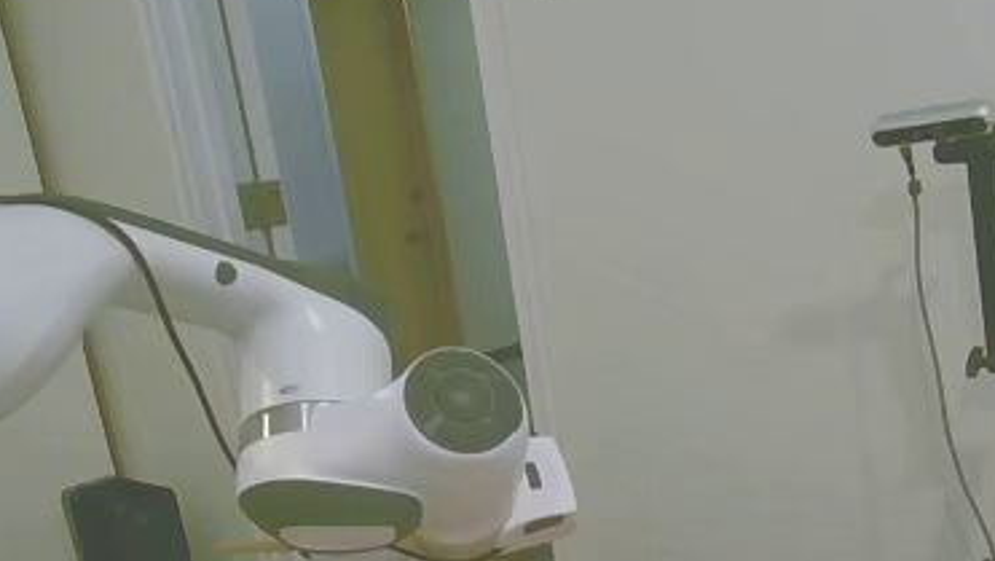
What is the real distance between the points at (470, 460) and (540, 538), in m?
0.231
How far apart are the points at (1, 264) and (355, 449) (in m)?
0.205
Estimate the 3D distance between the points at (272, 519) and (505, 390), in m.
0.157
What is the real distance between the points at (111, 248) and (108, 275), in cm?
1.6
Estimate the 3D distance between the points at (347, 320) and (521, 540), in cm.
24.2
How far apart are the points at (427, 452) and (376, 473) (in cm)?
3.8
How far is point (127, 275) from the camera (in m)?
0.558
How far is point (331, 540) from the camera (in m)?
0.650
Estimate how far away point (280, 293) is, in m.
0.647
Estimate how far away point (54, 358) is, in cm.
50.0
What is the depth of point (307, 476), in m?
0.611
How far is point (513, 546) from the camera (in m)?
0.827
